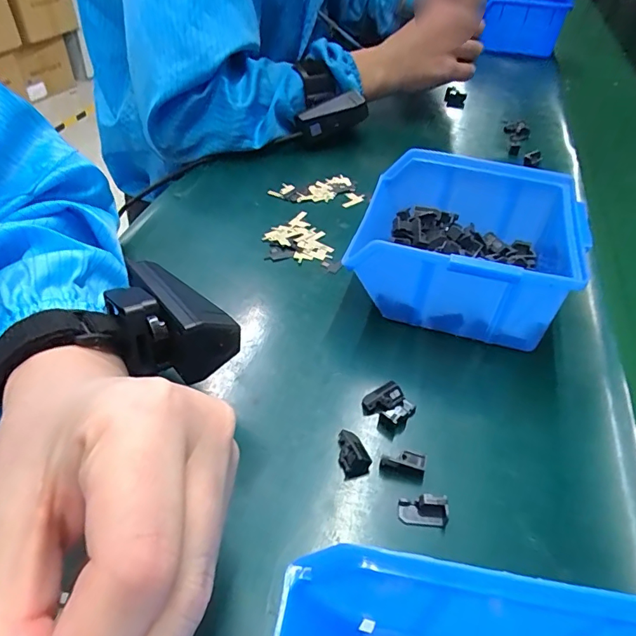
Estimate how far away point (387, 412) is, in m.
0.242
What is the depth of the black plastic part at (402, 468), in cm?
22.5
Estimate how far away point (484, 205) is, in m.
0.271
